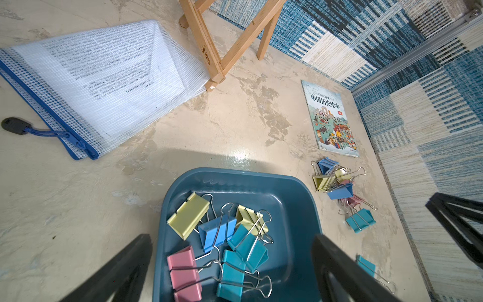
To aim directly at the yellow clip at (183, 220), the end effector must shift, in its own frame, down.
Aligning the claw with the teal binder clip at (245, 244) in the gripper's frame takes 16 millimetres to the right and 132 millimetres down.
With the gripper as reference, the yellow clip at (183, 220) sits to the left.
